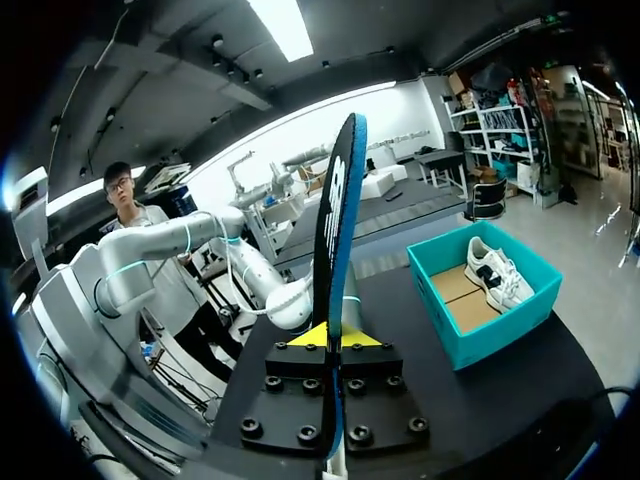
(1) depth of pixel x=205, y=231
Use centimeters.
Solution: 52.7 cm
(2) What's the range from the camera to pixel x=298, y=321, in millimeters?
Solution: 422 mm
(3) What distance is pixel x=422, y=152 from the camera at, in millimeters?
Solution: 3887 mm
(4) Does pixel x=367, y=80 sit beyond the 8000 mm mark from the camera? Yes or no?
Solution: no
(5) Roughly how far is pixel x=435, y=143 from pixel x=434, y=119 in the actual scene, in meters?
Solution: 0.583 m
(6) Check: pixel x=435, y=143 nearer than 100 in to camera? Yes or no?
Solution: no
